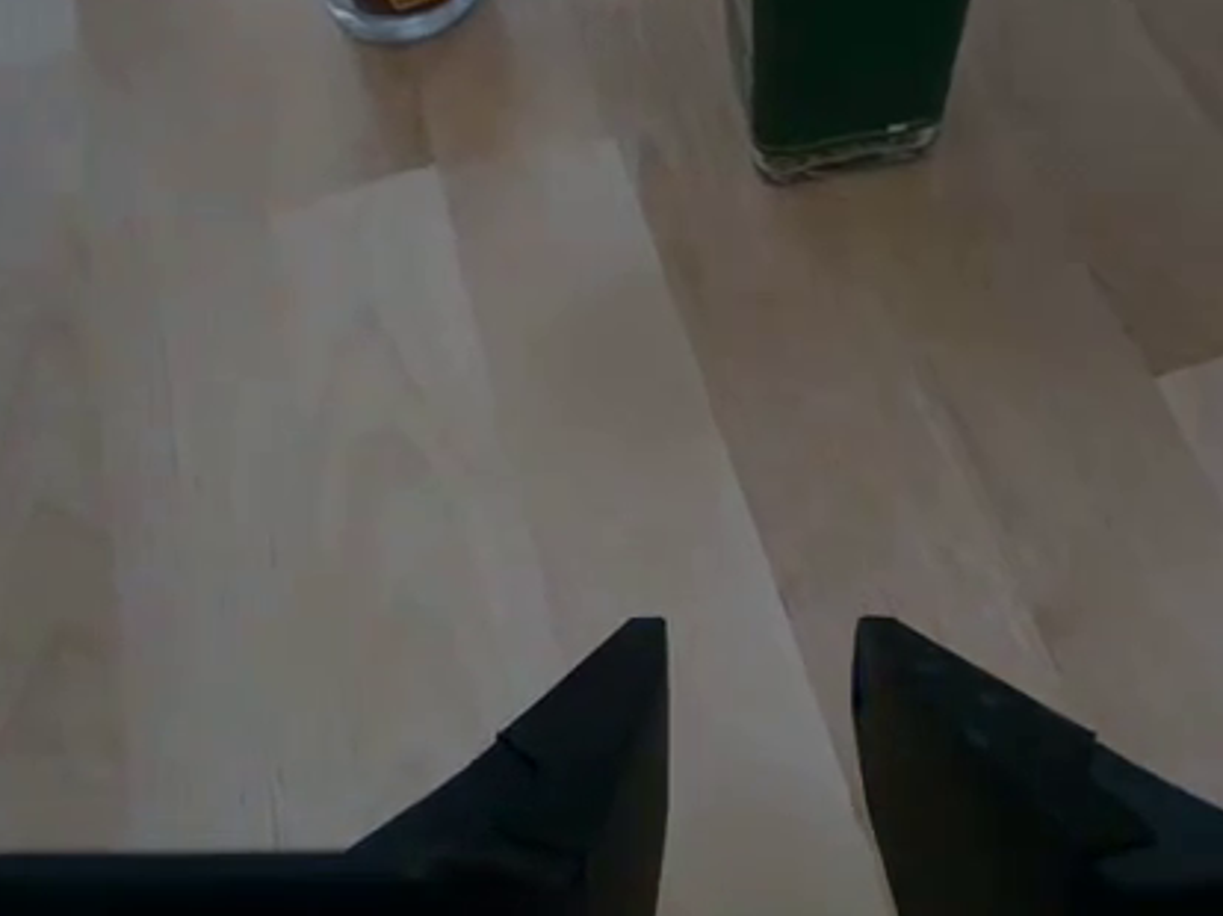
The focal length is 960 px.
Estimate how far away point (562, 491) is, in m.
0.19
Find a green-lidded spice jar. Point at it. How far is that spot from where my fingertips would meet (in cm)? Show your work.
Where the fingertips would meet: pixel (762, 655), depth ≈ 10.9 cm
Green-lidded spice jar: pixel (843, 19), depth ≈ 18.7 cm
Forward = object depth − fingertip depth = 18.7 − 10.9 = 7.8 cm
Right of the fingertips ≈ 2.4 cm
Down from the fingertips ≈ -11.1 cm
Distance = √(forward² + right² + down²) = √(7.8² + 2.4² + (-11.1)²) = 13.8 cm
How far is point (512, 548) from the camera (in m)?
0.19
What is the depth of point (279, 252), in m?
0.22
